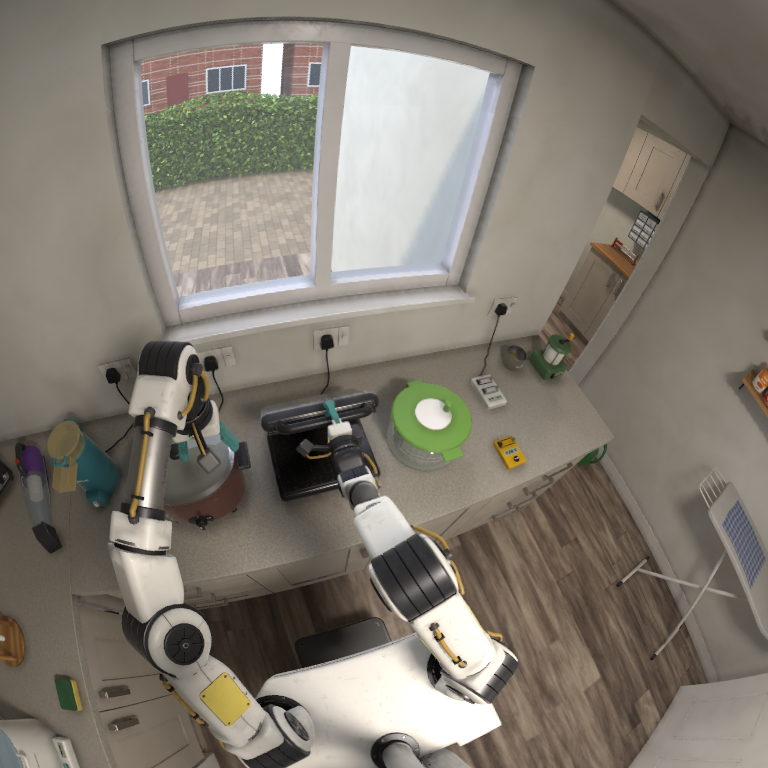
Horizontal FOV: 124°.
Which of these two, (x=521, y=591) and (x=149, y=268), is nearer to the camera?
(x=149, y=268)

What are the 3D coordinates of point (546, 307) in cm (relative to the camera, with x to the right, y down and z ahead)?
(73.1, -34.4, 145.9)

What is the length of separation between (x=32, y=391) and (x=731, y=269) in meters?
3.031

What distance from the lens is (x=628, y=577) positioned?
1.674m

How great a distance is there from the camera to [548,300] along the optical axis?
4.669ft

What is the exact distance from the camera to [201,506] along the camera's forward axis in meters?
0.761

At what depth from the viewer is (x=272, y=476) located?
3.248ft

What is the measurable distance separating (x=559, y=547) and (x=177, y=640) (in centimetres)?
215.8

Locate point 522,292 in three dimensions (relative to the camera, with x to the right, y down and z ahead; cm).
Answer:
(55.6, -36.7, 131.9)

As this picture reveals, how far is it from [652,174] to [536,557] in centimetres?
305.1

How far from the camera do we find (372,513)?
459 millimetres

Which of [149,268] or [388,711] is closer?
[388,711]

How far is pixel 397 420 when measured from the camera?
1.005 m

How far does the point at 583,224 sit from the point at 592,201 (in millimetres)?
104

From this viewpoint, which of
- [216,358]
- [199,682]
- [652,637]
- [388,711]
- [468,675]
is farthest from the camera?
[652,637]

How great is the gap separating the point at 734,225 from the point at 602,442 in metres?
1.375

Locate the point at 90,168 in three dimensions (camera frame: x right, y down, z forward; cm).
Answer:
(-62.3, -45.7, 46.9)

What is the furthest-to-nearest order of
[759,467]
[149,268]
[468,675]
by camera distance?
[759,467]
[149,268]
[468,675]

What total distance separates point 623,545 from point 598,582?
14.21 inches

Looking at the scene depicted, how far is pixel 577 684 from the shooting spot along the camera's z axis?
1.263 metres

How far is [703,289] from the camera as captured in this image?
131.7 cm

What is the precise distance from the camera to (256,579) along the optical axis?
3.412 feet

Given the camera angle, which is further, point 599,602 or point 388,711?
point 599,602
